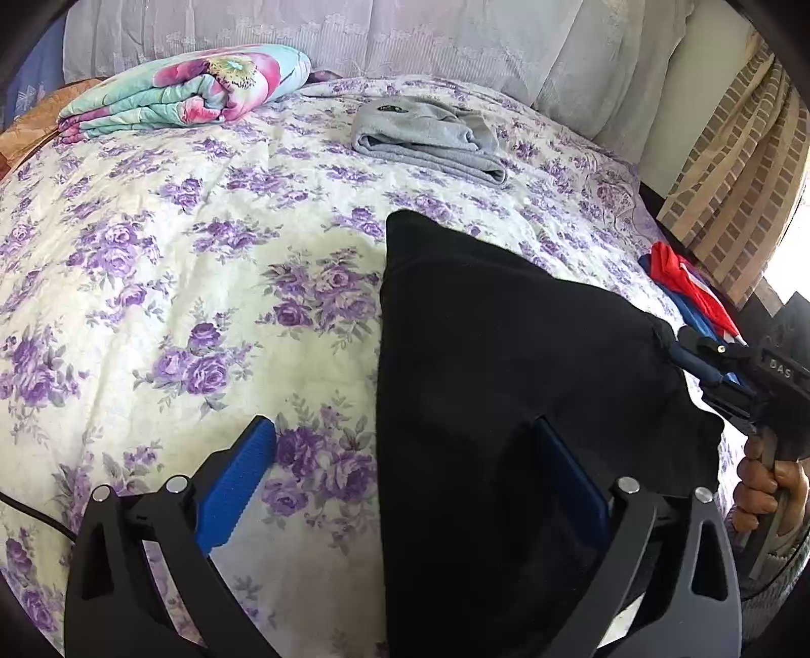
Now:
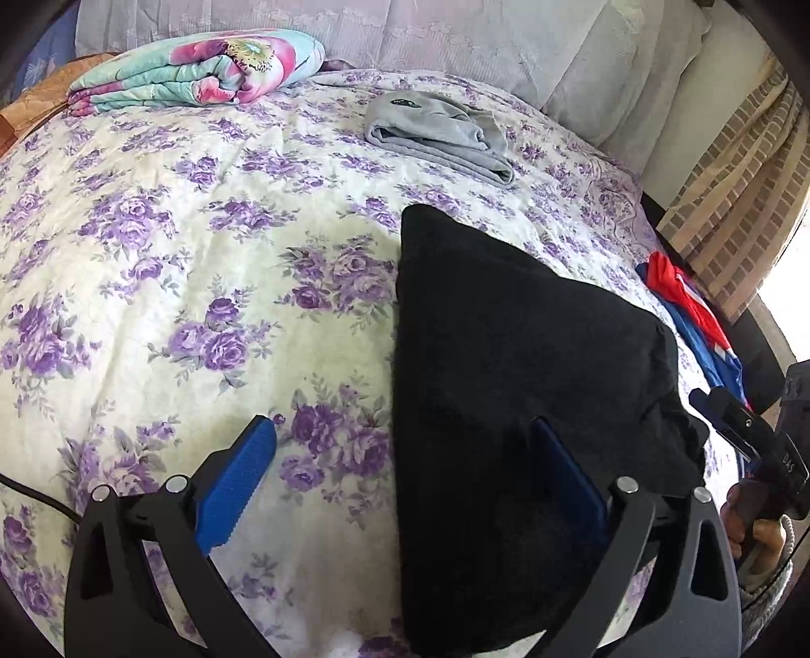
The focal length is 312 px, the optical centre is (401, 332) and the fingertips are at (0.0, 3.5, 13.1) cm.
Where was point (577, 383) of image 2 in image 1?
[577, 385]
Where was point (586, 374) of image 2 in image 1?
[585, 377]
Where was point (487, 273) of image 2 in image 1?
[472, 276]
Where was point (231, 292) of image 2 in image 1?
[212, 316]
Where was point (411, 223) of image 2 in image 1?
[394, 232]
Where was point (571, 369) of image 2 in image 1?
[568, 373]
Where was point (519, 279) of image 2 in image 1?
[512, 282]
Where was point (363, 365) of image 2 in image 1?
[344, 385]
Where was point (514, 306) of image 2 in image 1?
[507, 311]
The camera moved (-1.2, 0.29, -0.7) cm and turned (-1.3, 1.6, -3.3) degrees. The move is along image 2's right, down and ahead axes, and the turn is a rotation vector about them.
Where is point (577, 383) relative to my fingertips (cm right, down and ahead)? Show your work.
Same point in image 1: (577, 385)
Lens distortion: too large to triangulate
Estimated depth ≈ 13.9 cm
Right of the camera ≈ 9.0 cm
Down from the camera ≈ 2.6 cm
From the fingertips = (right, down, depth) − fingertips = (9.0, 2.6, 13.9) − (0.0, 3.5, 13.1) = (9.0, -0.9, 0.8) cm
Would the fingertips close on that exact spot? no
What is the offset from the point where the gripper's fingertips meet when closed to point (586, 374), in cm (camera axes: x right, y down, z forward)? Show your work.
Same point in image 1: (585, 377)
Lens distortion: too large to triangulate
Estimated depth ≈ 14.3 cm
Right of the camera ≈ 9.8 cm
Down from the camera ≈ 2.2 cm
From the fingertips = (right, down, depth) − fingertips = (9.8, 2.2, 14.3) − (0.0, 3.5, 13.1) = (9.8, -1.3, 1.2) cm
Would the fingertips close on that exact spot? no
